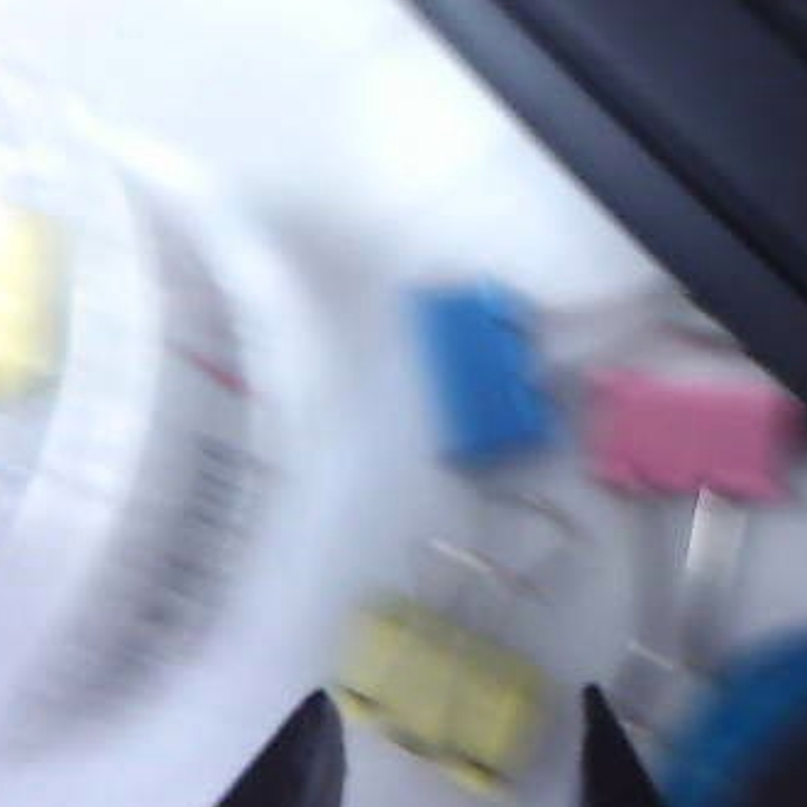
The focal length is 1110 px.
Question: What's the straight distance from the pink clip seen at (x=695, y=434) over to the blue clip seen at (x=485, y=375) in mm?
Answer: 31 mm.

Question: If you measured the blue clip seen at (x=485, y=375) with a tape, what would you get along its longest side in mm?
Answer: 27 mm.

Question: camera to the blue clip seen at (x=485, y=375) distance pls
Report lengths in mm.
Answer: 157 mm.

